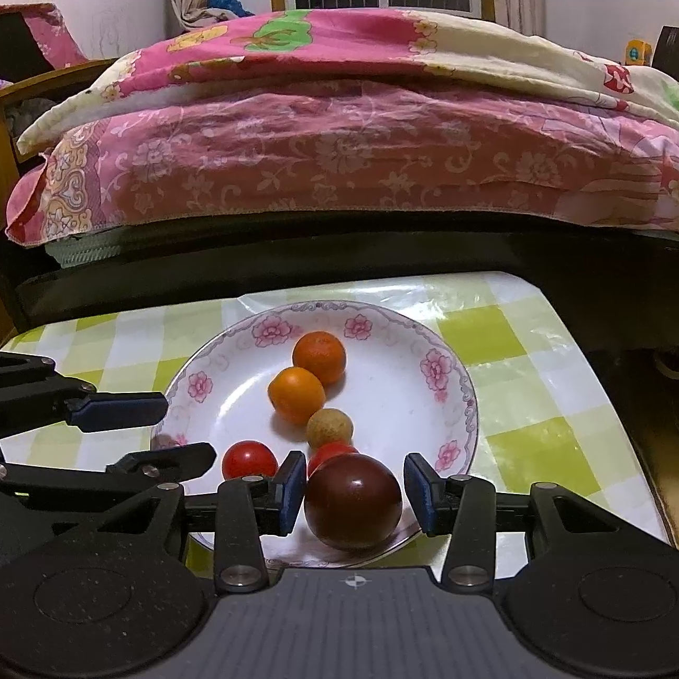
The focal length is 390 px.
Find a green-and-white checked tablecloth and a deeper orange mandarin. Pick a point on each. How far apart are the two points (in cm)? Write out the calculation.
Green-and-white checked tablecloth: pixel (527, 364), depth ≈ 25.4 cm
Deeper orange mandarin: pixel (318, 356), depth ≈ 23.5 cm
Offset in the image plane ≈ 14.3 cm
Depth offset = 25.4 - 23.5 = 1.9 cm
Straight-line distance = sqrt(offset in the image plane^2 + depth offset^2) = sqrt(14.3^2 + 1.9^2) = 14.4 cm
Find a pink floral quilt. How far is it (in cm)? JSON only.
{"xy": [355, 149], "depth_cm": 26.5}
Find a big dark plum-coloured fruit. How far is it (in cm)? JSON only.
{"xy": [353, 501], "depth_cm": 13.9}
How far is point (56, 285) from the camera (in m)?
0.311
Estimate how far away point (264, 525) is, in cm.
9.4
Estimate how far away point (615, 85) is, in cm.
26.0
